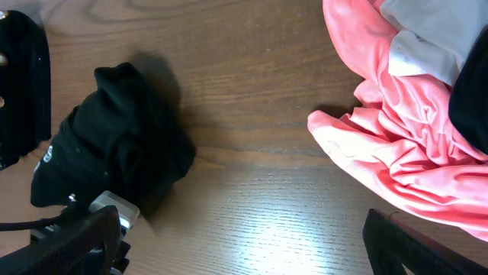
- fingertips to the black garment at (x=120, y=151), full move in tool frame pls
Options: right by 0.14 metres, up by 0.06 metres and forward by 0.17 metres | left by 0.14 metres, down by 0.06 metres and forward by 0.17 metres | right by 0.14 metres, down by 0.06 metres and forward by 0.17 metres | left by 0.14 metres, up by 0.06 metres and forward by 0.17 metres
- left by 0.14 metres, down by 0.06 metres and forward by 0.17 metres
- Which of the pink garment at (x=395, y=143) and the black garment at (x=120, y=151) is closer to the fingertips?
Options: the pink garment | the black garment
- the pink garment
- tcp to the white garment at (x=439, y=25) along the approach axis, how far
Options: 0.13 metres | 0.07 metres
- 0.13 metres
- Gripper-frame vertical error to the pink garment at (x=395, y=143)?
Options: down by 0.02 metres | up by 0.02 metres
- down by 0.02 metres
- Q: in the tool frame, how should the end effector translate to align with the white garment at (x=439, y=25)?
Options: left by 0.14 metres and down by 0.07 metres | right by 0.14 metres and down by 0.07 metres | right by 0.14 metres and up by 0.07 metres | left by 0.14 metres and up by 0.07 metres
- right by 0.14 metres and up by 0.07 metres
